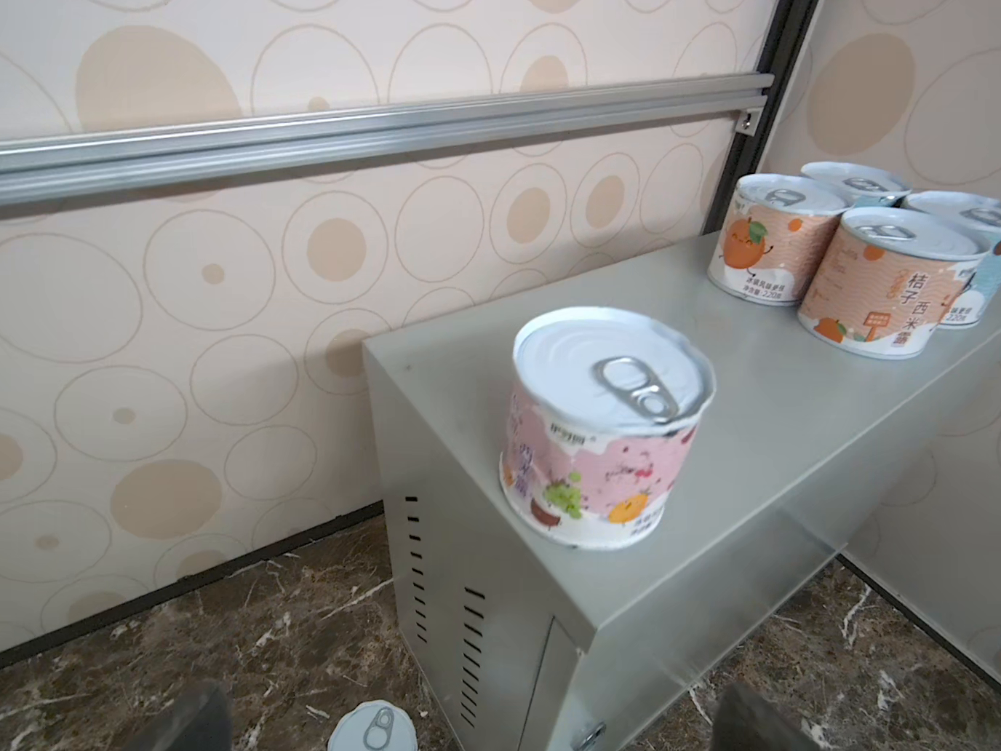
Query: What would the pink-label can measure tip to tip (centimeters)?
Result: 9.5
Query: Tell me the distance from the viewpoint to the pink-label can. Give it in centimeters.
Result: 16.0
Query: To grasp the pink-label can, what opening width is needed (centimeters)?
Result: 6.4
